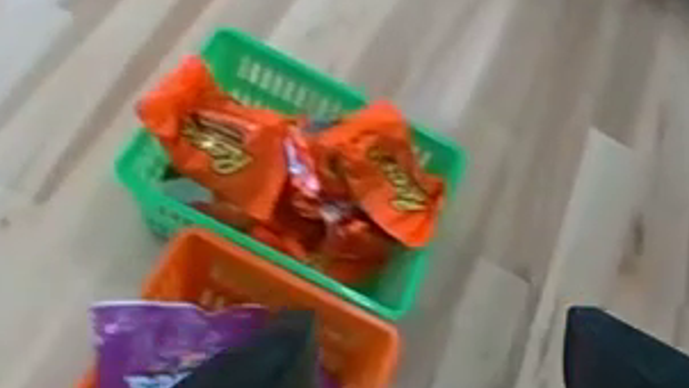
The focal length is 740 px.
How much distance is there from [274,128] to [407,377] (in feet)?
0.484

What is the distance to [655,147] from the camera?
0.528 m

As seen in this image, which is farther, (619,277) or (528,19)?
(528,19)

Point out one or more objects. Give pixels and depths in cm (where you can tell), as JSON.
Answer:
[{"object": "green bucket", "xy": [409, 275], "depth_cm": 36.2}, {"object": "table", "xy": [608, 233], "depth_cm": 47.5}, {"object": "orange bucket", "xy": [334, 359]}]

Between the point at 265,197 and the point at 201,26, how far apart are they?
0.159m

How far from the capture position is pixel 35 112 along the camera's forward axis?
1.351ft

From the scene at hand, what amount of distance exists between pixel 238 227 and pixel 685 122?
0.366 meters

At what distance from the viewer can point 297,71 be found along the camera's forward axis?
15.83 inches

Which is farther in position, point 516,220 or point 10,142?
point 516,220

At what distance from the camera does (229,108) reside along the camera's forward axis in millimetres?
373

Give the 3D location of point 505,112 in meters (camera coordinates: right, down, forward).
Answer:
(0.111, -0.055, 0.505)

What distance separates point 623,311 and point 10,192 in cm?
35.7

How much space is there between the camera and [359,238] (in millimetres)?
373

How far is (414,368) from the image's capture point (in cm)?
39.3

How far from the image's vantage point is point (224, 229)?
0.339 metres

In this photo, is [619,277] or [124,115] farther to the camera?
[619,277]

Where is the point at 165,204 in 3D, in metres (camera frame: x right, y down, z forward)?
(-0.081, 0.005, 0.342)

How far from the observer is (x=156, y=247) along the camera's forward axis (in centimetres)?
39.0
